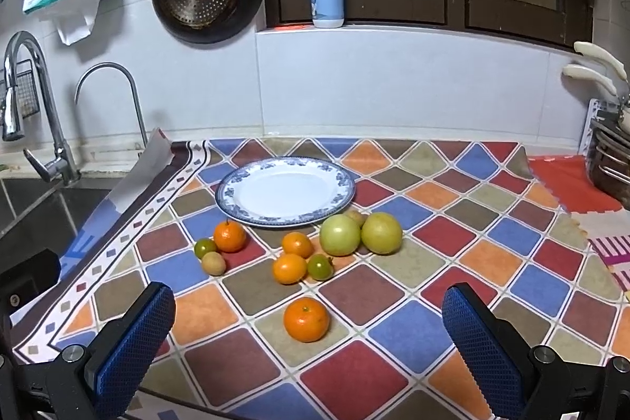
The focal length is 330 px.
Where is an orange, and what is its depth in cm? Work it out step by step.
Location: (230, 235)
Opposite edges: (221, 222), (237, 251)
Size in the image = sqrt((237 - 221)^2 + (251 - 222)^2) = 33 px
True size: about 4.0 cm
Distance = focal length * true size / size in the image = 330 * 4.0 / 33 = 40.0 cm
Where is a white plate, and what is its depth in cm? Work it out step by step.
Location: (285, 190)
Opposite edges: (216, 192), (354, 192)
Size in the image = 354 - 216 = 138 px
True size: about 21.7 cm
Distance = focal length * true size / size in the image = 330 * 21.7 / 138 = 51.9 cm
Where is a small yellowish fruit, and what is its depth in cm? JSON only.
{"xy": [214, 263], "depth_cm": 35.3}
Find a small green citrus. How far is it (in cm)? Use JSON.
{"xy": [320, 267], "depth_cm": 33.8}
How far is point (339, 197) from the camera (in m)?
0.48
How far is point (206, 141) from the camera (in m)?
0.64
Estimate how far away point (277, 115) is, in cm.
62.8
